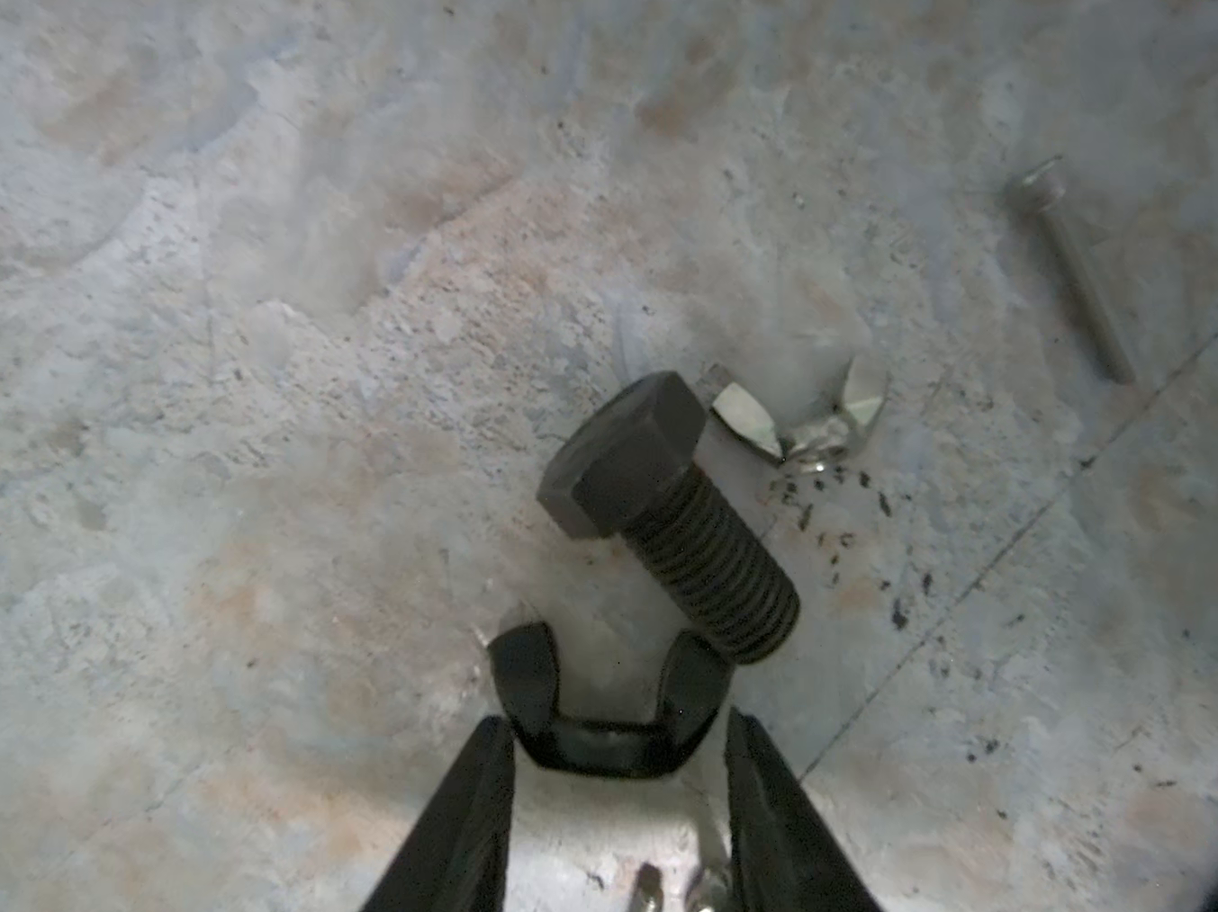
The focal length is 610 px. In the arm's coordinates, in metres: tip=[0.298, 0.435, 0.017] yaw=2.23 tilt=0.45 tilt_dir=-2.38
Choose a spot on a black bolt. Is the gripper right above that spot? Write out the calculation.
Black bolt: at (623, 481)
Going straight down, the gripper lands at: (601, 740)
Error right in the image ≈ 0.003 m
Error up in the image ≈ 0.042 m
Image right, in the arm's axes = (cos(yaw), sin(yaw)) = (cos(2.23), sin(2.23)) = (-0.612, 0.790)
Image up, in the arm's axes = (-sin(yaw), cos(yaw)) = (-0.790, -0.612)
Move = error right × image right + error up × image up = 0.003 × (-0.612, 0.790) + 0.042 × (-0.790, -0.612) = (-0.035, -0.023) m
Goal = tip + move = (0.298, 0.435) + (-0.035, -0.023) = (0.263, 0.412) m
Length of the move = √((-0.035)² + (-0.023)²) = 0.042 m
Lined up (within 0.02 m)? 0.042 ≥ 0.02, so no
